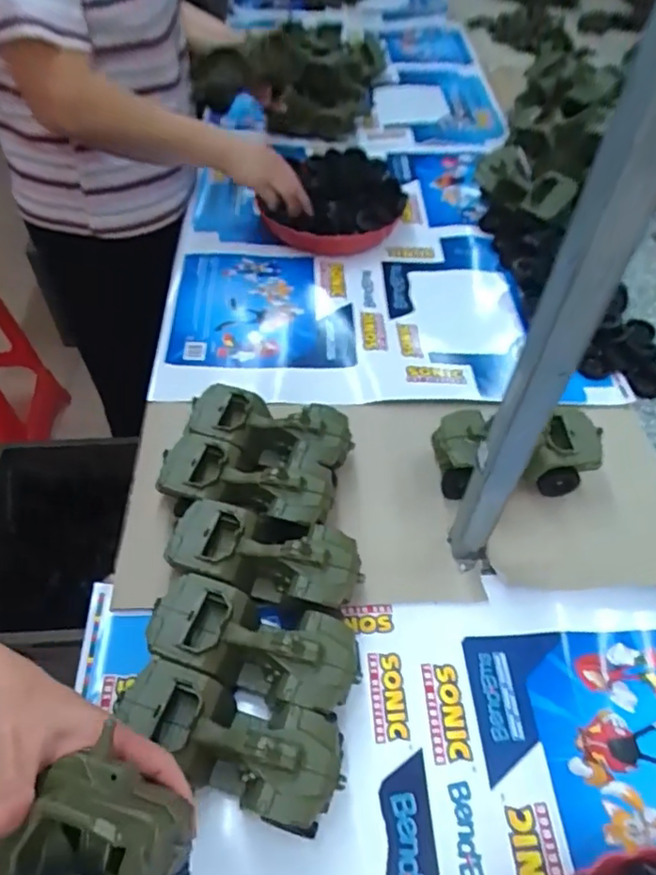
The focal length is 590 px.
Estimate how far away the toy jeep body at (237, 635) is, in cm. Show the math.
Edge pixels: (152, 614), (359, 676)
Actual size ≈ 19.1 cm
Apparent size = √((359 - 152)² + (676 - 614)²) = 216 px
Depth = focal length × actual size / apparent size = 590 × 19.1 / 216 = 52.2 cm
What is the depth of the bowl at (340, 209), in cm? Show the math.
Edge pixels: (257, 202), (407, 202)
Actual size ≈ 24.8 cm
Apparent size = 407 - 257 = 150 px
Depth = focal length × actual size / apparent size = 590 × 24.8 / 150 = 97.5 cm
